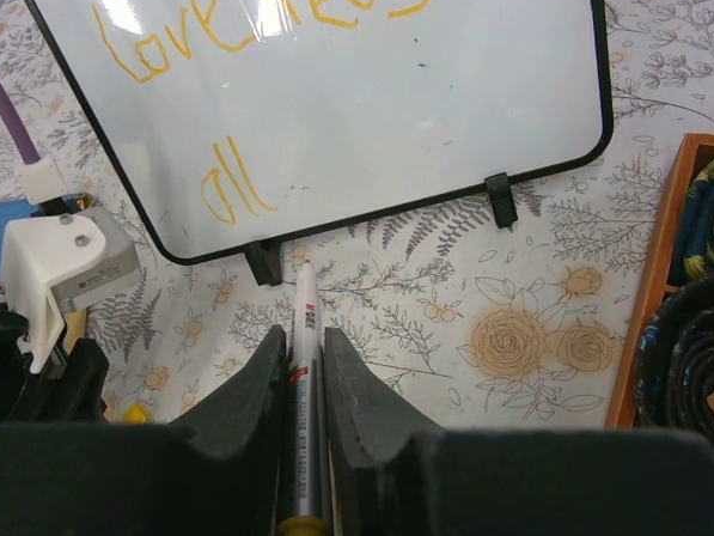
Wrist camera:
**Question:** Tell me the distance from the viewpoint to the surface at <535, 135>. I need it in centimeters. No need to be exact.
**Answer:** 30

**Question:** Which is nearer to us in this shot, the surface at <531, 406> or the surface at <286, 426>?
**Answer:** surface at <286, 426>

**Question:** Estimate depth: the surface at <96, 99>. I need it in centimeters. No need to be exact.
**Answer:** 31

**Question:** Which is further into the scene, the surface at <661, 309> or the surface at <565, 150>?
**Answer:** surface at <565, 150>

**Question:** distance from camera to the surface at <121, 96>? I need it in centimeters. No need to be exact.
**Answer:** 31

